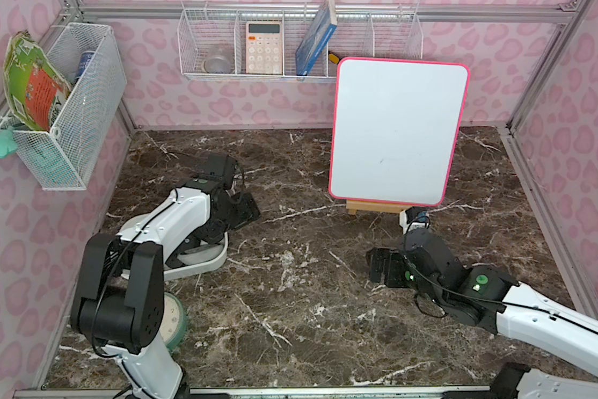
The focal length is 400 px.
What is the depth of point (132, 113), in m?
1.235
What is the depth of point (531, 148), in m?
1.205
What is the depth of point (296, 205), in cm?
105.3
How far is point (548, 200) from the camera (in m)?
1.107
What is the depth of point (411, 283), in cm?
68.7
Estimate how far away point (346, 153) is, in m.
0.950
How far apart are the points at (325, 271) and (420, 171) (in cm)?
32.3
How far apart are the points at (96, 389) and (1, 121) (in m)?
0.540
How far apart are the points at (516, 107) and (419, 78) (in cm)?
52.0
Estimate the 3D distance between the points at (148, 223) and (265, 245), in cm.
46.2
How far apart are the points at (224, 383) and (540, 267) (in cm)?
75.2
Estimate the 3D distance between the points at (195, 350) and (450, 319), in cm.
54.4
